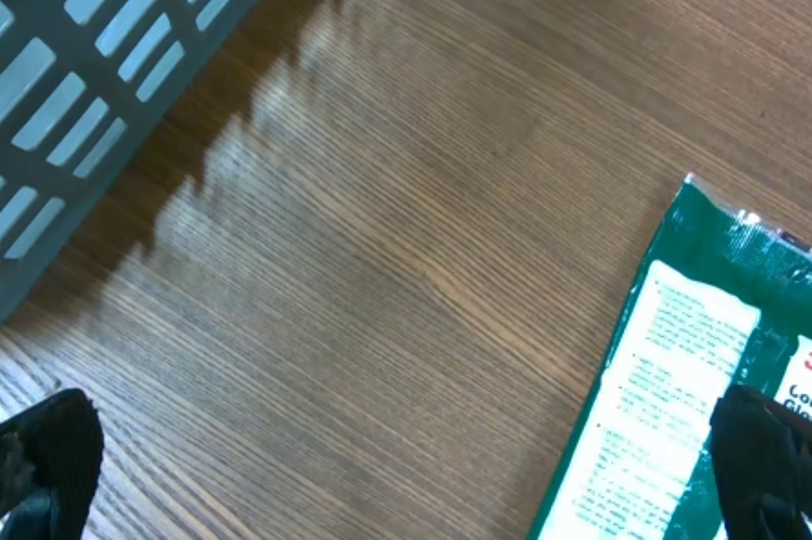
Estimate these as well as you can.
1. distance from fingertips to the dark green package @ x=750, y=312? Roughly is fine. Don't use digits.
twenty-three centimetres
